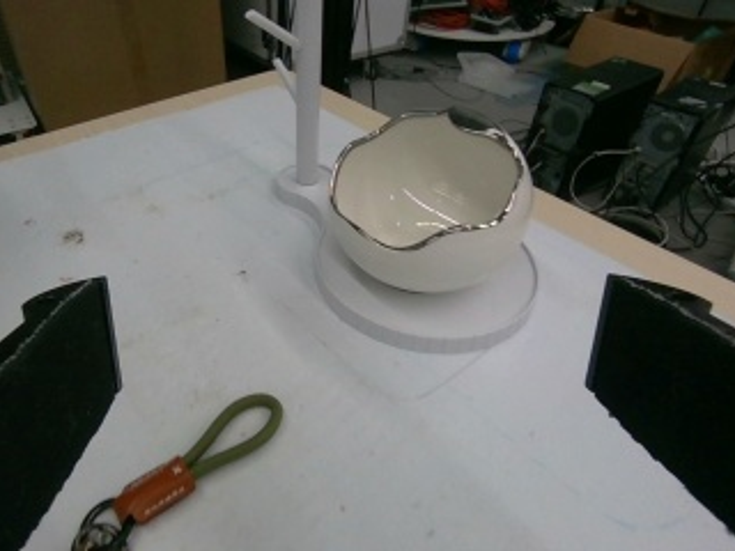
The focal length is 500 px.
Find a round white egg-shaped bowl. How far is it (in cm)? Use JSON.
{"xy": [432, 177], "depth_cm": 37.4}
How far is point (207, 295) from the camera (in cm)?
37.0
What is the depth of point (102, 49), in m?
1.73
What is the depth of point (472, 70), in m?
2.47
